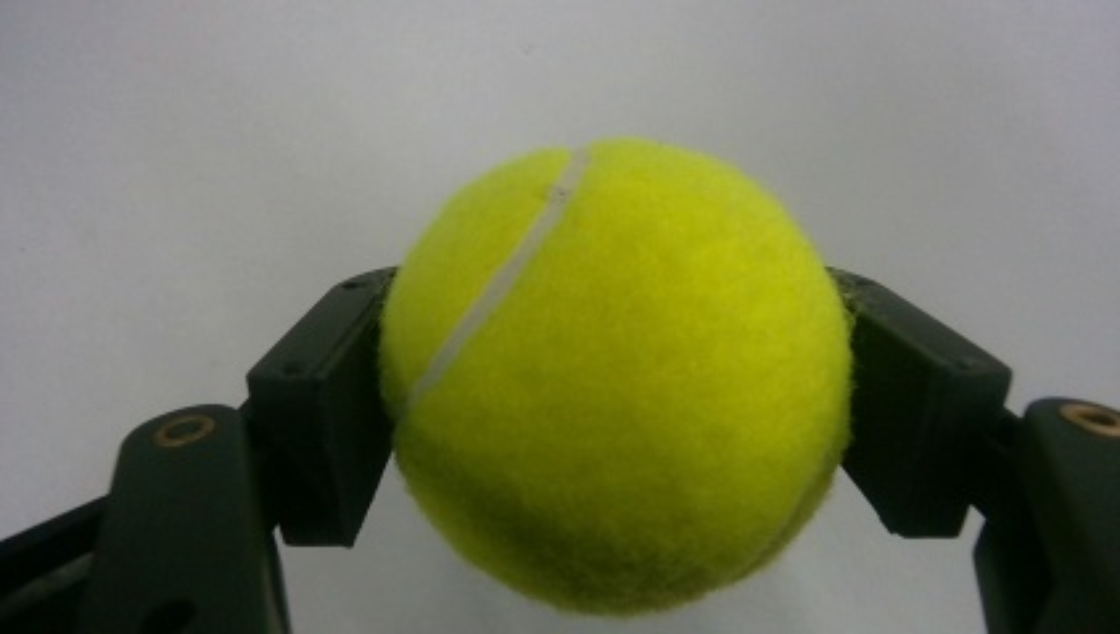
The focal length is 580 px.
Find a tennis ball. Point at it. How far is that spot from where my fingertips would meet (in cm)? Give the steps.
Where the fingertips would meet: at (604, 360), depth ≈ 11.2 cm
Tennis ball: at (616, 357), depth ≈ 6.7 cm
Ahead = object depth − fingertip depth = 6.7 − 11.2 = -4.5 cm
Right of the fingertips ≈ -0.2 cm
Down from the fingertips ≈ -0.4 cm
Straight-line distance = √(ahead² + right² + down²) = √((-4.5)² + (-0.2)² + (-0.4)²) = 4.5 cm
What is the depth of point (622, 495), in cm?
6.6
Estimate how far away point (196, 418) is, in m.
0.073
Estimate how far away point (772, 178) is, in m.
0.179
